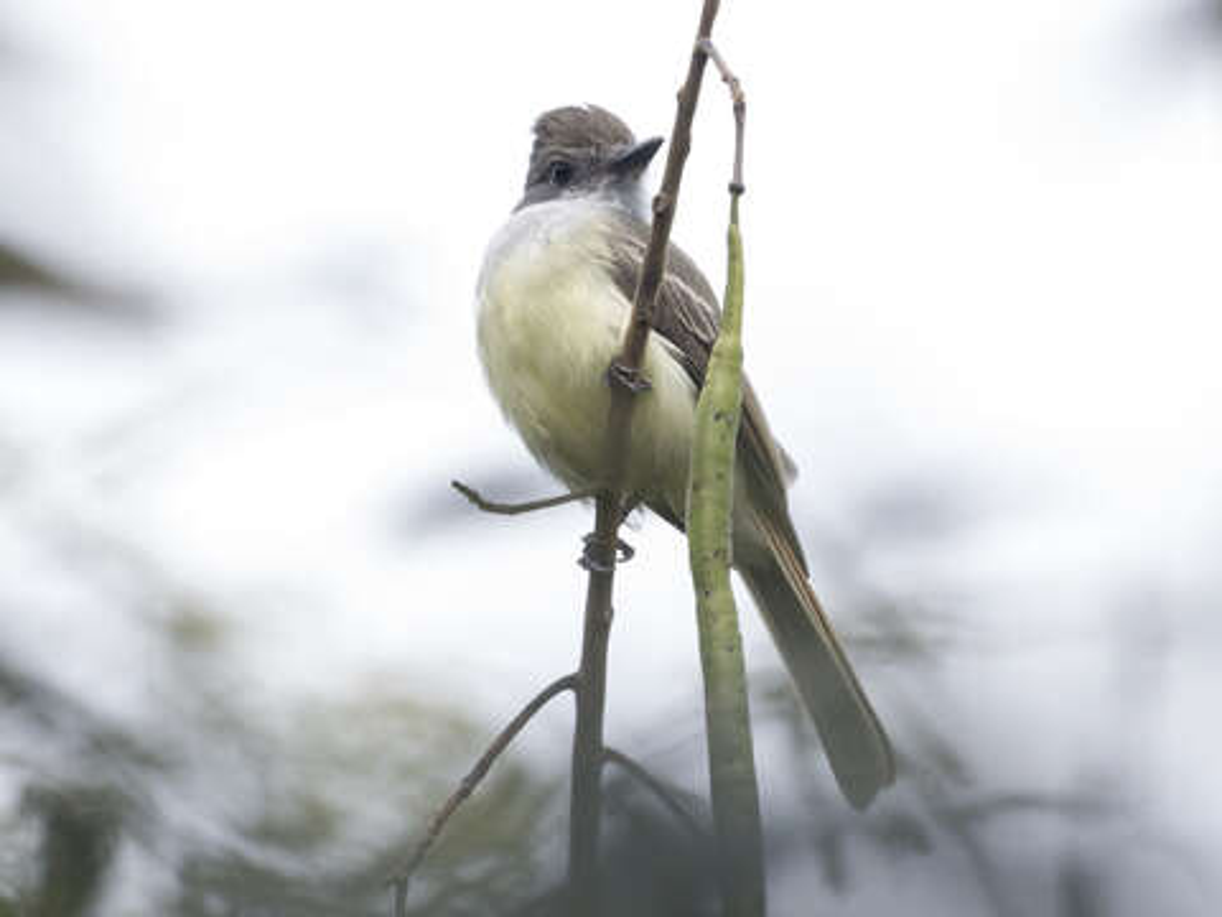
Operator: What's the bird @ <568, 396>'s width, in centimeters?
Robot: ~5.7 cm
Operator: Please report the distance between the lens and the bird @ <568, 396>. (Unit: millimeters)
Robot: ~650 mm
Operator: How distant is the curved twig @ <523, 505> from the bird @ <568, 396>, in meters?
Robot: ~0.131 m
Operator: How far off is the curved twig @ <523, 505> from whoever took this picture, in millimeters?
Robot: ~522 mm
